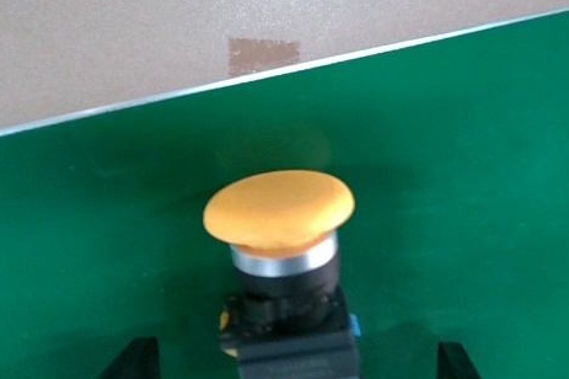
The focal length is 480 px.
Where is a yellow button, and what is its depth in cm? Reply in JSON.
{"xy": [274, 214], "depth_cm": 12.3}
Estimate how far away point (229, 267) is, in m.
0.145
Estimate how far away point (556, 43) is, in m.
0.142
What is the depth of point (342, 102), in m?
0.138
